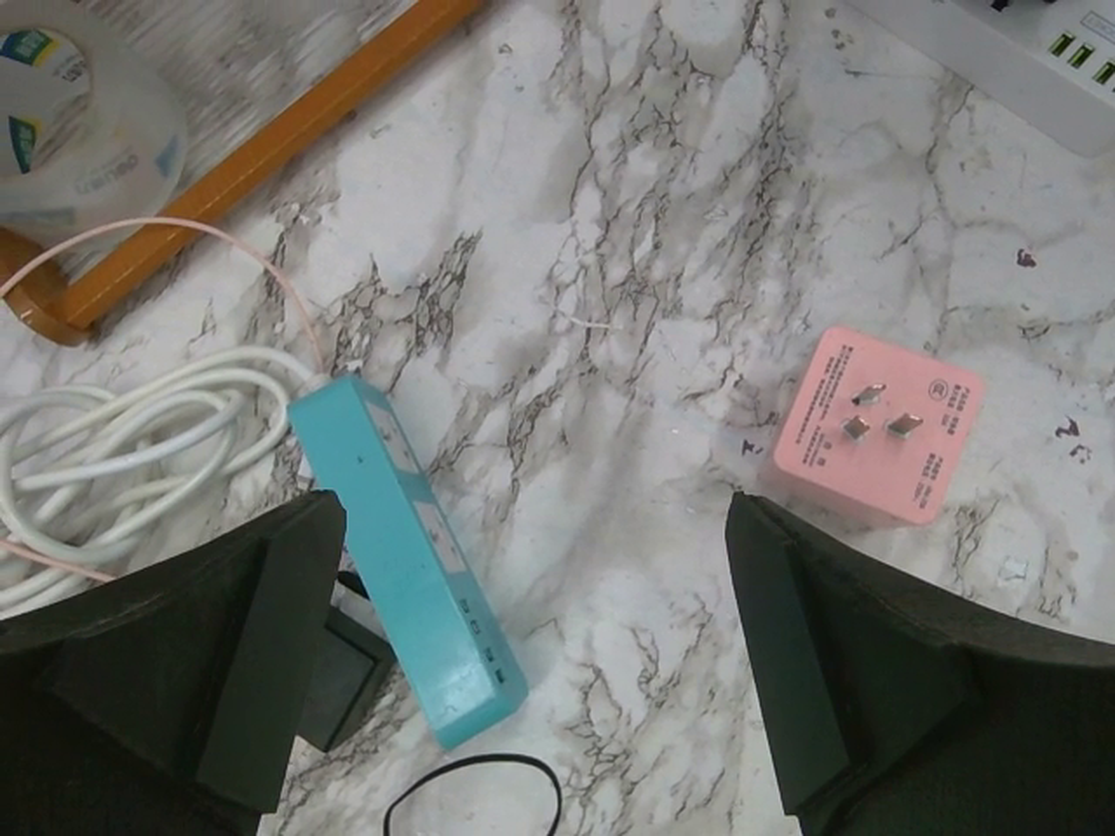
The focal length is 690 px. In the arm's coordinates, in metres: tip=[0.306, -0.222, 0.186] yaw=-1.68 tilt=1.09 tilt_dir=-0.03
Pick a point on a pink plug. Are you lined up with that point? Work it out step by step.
Pink plug: at (877, 425)
Where the gripper would land, going straight down: (602, 544)
Offset right in the picture ~ 0.106 m
Offset up in the picture ~ 0.040 m
Picture right, in the arm's axes = (cos(yaw), sin(yaw)) = (cos(-1.68), sin(-1.68)) = (-0.109, -0.994)
Picture up, in the arm's axes = (-sin(yaw), cos(yaw)) = (0.994, -0.109)
Move = offset right * picture right + offset up * picture up = 0.106 * (-0.109, -0.994) + 0.040 * (0.994, -0.109) = (0.028, -0.110) m
New position = tip + move = (0.306, -0.222) + (0.028, -0.110) = (0.334, -0.332) m
Distance to move = sqrt(0.028**2 + (-0.110)**2) = 0.114 m
Lined up (within 0.02 m)? 0.114 >= 0.02, so no
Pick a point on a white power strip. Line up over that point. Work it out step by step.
White power strip: at (1039, 56)
Where the gripper would land, going straight down: (602, 544)
Offset right in the picture ~ 0.196 m
Offset up in the picture ~ 0.206 m
Picture right, in the arm's axes = (cos(yaw), sin(yaw)) = (cos(-1.68), sin(-1.68)) = (-0.109, -0.994)
Picture up, in the arm's axes = (-sin(yaw), cos(yaw)) = (0.994, -0.109)
Move = offset right * picture right + offset up * picture up = 0.196 * (-0.109, -0.994) + 0.206 * (0.994, -0.109) = (0.183, -0.217) m
New position = tip + move = (0.306, -0.222) + (0.183, -0.217) = (0.489, -0.439) m
Distance to move = sqrt(0.183**2 + (-0.217)**2) = 0.284 m
Lined up before moving (within 0.02 m)? 0.284 >= 0.02, so no
